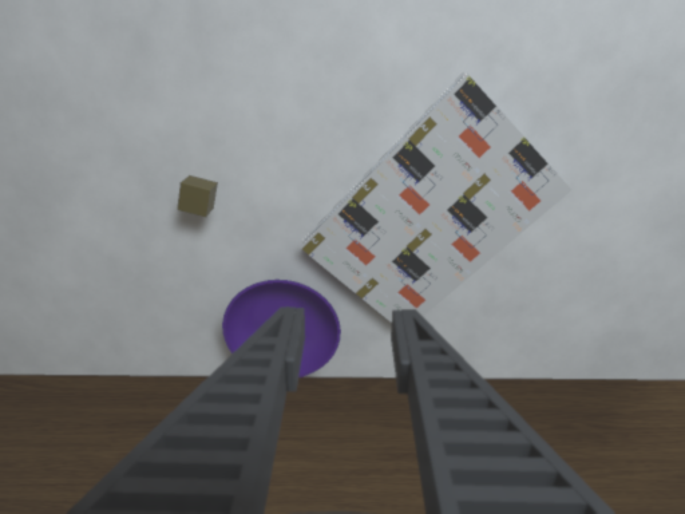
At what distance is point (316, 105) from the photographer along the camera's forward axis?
33.9 centimetres

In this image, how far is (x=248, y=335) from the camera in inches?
16.46

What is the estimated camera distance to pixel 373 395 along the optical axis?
1.345 m

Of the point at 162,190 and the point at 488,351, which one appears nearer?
the point at 162,190

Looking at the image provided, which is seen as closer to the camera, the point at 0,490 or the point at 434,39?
the point at 434,39

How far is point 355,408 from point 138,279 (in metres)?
1.087

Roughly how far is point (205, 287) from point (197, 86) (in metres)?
0.173

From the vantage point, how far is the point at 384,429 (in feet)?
4.598

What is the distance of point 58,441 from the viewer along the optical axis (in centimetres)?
143.6

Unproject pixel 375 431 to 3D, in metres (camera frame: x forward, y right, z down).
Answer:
(1.407, 0.104, 0.554)

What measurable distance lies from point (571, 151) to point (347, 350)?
262 mm

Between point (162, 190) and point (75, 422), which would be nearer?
point (162, 190)

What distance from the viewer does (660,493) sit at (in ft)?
4.965

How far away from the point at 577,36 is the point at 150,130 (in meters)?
0.326

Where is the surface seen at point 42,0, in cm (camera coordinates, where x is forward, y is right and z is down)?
(31.1, -21.1, -18.0)

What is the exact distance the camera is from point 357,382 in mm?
1324

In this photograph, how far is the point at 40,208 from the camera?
14.80 inches

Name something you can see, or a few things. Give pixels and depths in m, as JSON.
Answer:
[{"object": "block", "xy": [197, 196], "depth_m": 0.346}, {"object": "bowl", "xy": [268, 301], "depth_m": 0.408}, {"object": "book", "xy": [436, 205], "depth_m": 0.358}]
